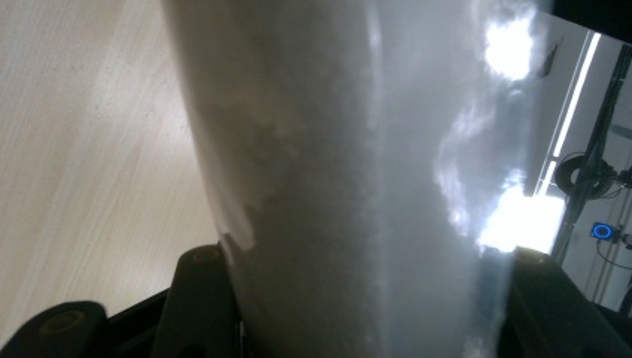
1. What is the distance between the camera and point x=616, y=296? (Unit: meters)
0.783
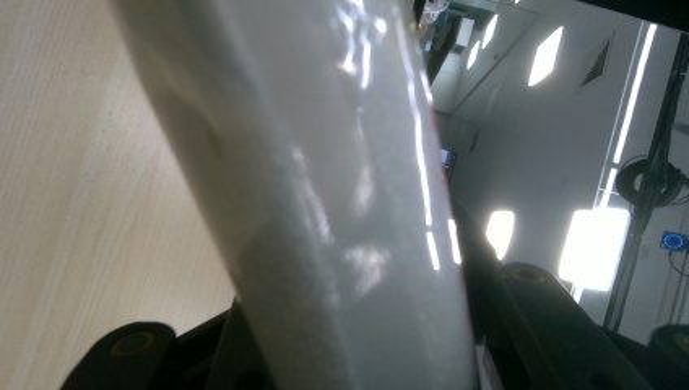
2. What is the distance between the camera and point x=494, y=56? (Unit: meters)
1.626
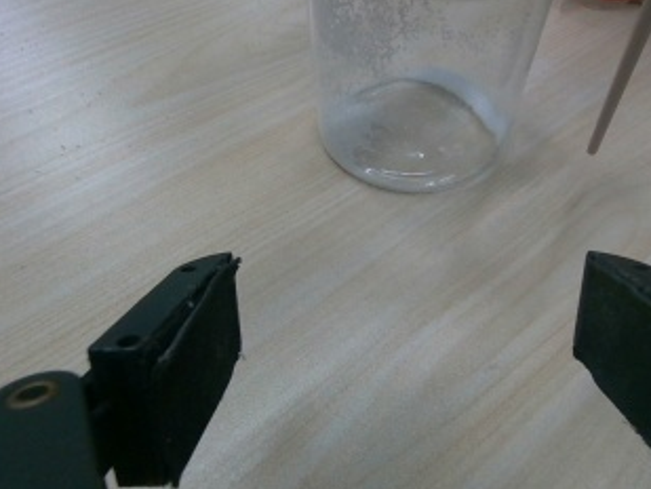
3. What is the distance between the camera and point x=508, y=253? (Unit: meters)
0.151
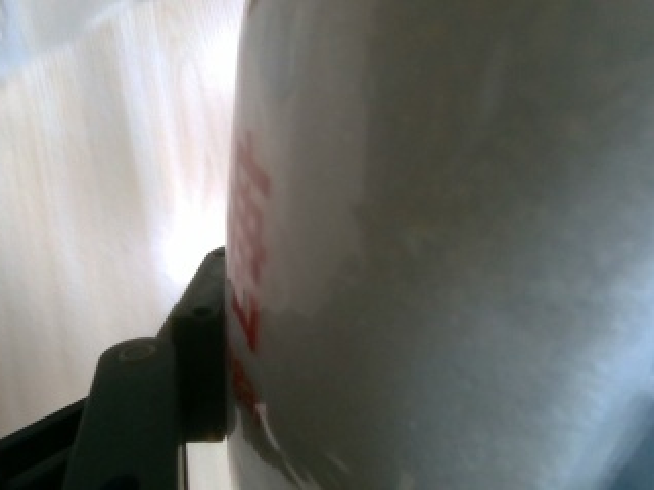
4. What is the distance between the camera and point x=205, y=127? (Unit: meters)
0.279
